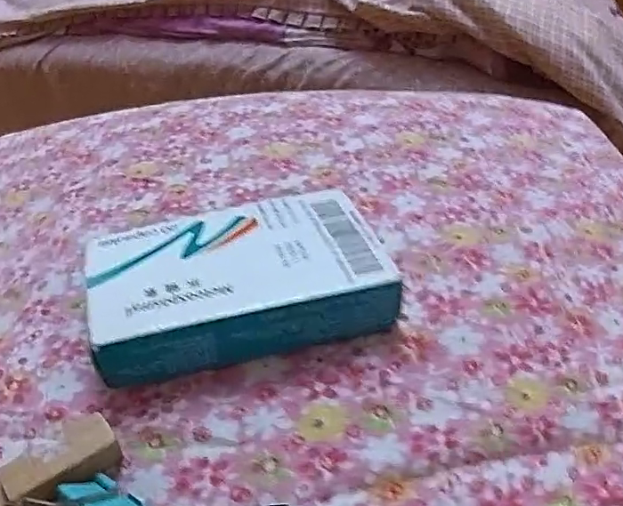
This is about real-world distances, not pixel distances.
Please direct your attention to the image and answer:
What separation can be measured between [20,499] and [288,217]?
11.3 cm

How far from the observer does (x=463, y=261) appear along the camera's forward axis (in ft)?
0.624

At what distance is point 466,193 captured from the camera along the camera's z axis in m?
0.221

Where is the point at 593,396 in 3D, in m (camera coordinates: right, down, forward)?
(0.087, 0.036, 0.147)

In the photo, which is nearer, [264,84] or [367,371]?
[367,371]

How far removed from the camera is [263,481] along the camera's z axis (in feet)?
0.413

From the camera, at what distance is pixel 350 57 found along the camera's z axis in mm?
646

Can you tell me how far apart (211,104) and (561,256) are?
0.610 feet

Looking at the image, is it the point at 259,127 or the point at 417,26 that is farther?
the point at 417,26

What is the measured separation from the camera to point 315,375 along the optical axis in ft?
0.496

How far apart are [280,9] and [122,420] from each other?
0.658 metres

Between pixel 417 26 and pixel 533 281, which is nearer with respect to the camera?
pixel 533 281

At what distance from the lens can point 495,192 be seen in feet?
0.731

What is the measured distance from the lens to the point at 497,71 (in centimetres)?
58.4

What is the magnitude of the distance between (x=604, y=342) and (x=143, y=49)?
2.454 feet

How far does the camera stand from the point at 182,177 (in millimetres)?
231

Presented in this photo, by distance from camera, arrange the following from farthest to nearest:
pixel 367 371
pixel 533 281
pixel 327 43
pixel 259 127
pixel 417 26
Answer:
pixel 327 43
pixel 417 26
pixel 259 127
pixel 533 281
pixel 367 371

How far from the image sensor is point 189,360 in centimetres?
14.5

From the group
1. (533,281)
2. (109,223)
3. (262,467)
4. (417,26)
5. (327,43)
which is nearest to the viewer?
(262,467)

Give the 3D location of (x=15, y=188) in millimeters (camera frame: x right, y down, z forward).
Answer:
(-138, -36, 237)

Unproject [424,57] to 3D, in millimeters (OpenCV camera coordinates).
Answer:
(145, -234, 622)

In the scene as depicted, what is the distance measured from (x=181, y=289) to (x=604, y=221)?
177 mm

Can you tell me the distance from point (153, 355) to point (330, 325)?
0.050m
